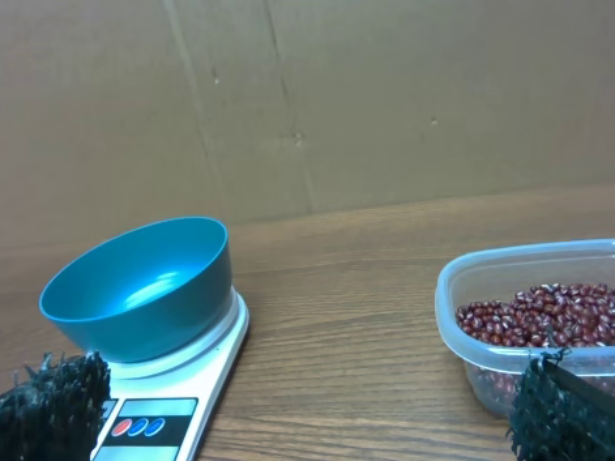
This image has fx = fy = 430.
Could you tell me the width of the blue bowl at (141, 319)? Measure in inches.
5.4 inches
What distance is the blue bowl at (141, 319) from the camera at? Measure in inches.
12.4 inches
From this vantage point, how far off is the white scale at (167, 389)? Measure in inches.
13.4 inches
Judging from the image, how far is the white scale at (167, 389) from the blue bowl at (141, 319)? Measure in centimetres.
6.8 centimetres
